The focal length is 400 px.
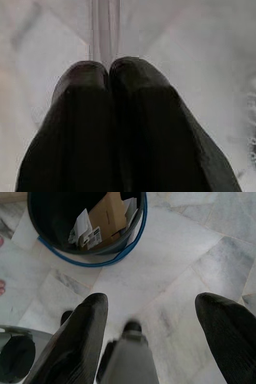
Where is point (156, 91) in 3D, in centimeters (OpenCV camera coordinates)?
(0.5, -0.1, 7.4)

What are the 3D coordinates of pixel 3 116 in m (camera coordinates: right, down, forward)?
(-0.224, 0.037, 0.696)

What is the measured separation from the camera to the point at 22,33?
0.664 m

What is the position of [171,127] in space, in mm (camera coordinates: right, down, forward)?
(7, 5, 69)

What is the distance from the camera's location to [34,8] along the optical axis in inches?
25.72

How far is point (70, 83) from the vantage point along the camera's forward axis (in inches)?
3.10

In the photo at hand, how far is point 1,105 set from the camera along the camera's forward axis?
0.693 meters

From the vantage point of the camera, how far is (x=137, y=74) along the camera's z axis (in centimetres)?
8.4

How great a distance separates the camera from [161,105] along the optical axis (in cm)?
7.2

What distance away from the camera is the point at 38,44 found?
26.11 inches

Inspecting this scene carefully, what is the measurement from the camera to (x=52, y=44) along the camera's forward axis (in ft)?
2.163

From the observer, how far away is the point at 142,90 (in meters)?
0.075
